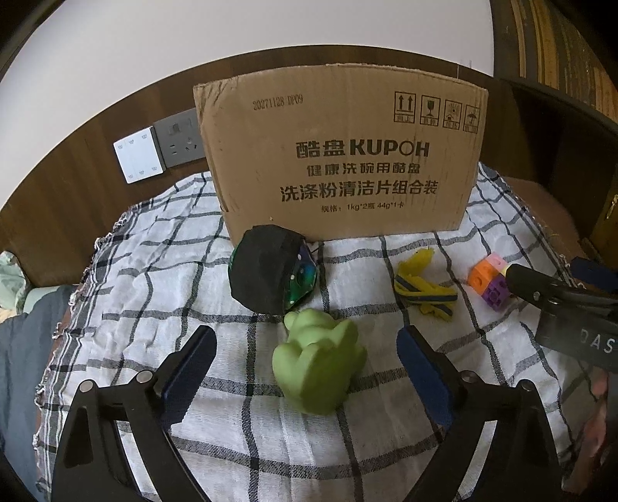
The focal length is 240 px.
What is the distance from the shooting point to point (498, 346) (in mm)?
121

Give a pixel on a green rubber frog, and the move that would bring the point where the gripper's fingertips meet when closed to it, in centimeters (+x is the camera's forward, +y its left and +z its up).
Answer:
(319, 362), offset (-3.2, -0.6, -1.0)

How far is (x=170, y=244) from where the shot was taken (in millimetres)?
232

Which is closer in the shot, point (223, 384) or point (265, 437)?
point (265, 437)

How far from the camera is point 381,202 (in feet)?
0.611

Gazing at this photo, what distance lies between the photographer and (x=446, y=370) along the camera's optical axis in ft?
0.220

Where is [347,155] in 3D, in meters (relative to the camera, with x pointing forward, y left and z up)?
(0.158, -0.030, 0.077)

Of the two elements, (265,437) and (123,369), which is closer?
(265,437)

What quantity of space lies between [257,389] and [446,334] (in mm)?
131

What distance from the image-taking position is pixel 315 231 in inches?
8.05

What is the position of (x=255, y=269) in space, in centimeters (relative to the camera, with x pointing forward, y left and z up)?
(13.4, 2.9, -0.4)

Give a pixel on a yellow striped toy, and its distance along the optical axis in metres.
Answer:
(420, 288), 0.158 metres

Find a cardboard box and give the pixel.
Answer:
[339, 155]

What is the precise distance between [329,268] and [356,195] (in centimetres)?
6.3

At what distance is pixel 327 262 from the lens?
0.197m

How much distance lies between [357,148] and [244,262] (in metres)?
0.111

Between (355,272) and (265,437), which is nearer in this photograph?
(265,437)

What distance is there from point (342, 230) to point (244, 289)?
0.345ft

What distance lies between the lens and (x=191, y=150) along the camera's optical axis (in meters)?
0.313

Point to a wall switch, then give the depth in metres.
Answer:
[139, 155], 0.294 metres

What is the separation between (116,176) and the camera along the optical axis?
31.7cm
